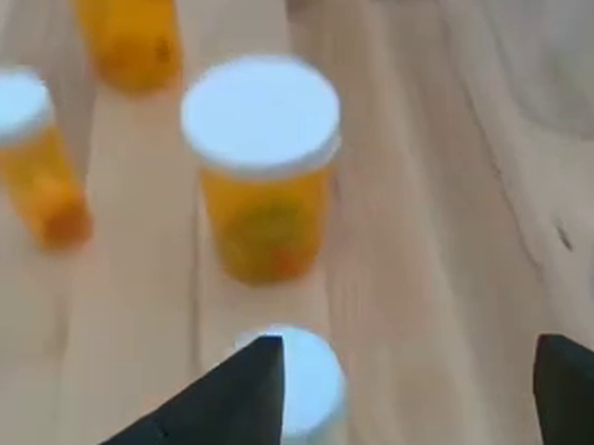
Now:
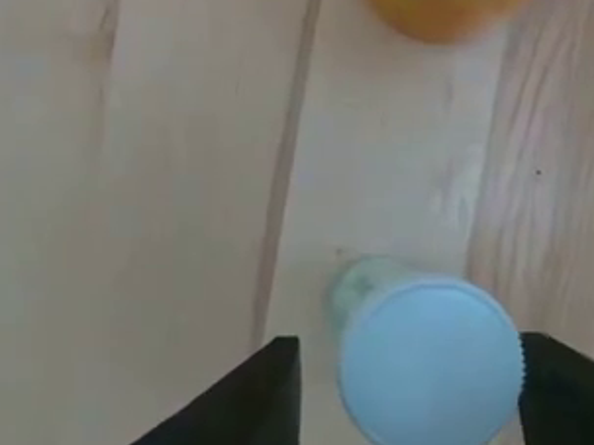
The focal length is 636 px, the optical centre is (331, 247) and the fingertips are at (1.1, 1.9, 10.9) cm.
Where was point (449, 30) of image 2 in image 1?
[280, 261]
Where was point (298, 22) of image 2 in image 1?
[189, 300]
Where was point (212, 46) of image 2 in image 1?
[133, 329]
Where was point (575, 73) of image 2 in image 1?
[373, 278]
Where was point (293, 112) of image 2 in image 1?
[195, 354]
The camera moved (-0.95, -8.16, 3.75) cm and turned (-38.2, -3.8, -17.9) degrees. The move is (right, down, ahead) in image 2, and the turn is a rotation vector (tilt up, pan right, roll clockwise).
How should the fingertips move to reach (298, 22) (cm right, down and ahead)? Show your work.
Same point in image 1: (189, 300)
Lens distortion: small
Corrected for the turn = (189, 300) rotated by (38.2, 3.8, 17.9) degrees = (274, -217)
Disparity in y = -217 - 22 = -239 px
Pixels from centre = -217 - 247 = -464 px
Depth = (focal length * move down - pixels from centre * move ahead) / disparity = (636 * (-8.16) - (-464) * 3.75) / (-239) = (-5189.76 - (-1740)) / (-239) = -3449.76 / (-239) = 14.4 cm
Right of the camera = (x - centre x) * depth / focal length = (298 - 331) * 14.4 / 636 = -0.7 cm
Down from the camera = (y - centre y) * depth / focal length = (22 - 247) * 14.4 / 636 = -5.1 cm
From the fingertips = (right, down, depth) - fingertips = (-0.7, -5.1, 14.4) - (1.1, 1.9, 10.9) = (-1.8, -7.0, 3.5) cm
Between the fingers? no
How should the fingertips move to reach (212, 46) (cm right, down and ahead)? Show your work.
Same point in image 1: (133, 329)
Lens distortion: small
Corrected for the turn = (133, 329) rotated by (38.2, 3.8, 17.9) degrees = (204, -198)
Disparity in y = -198 - 46 = -244 px
Pixels from centre = -198 - 247 = -445 px
Depth = (focal length * move down - pixels from centre * move ahead) / disparity = (636 * (-8.16) - (-445) * 3.75) / (-244) = (-5189.76 - (-1668.75)) / (-244) = -3521.01 / (-244) = 14.4 cm
Right of the camera = (x - centre x) * depth / focal length = (212 - 331) * 14.4 / 636 = -2.7 cm
Down from the camera = (y - centre y) * depth / focal length = (46 - 247) * 14.4 / 636 = -4.6 cm
From the fingertips = (right, down, depth) - fingertips = (-2.7, -4.6, 14.4) - (1.1, 1.9, 10.9) = (-3.8, -6.5, 3.5) cm
Between the fingers? no
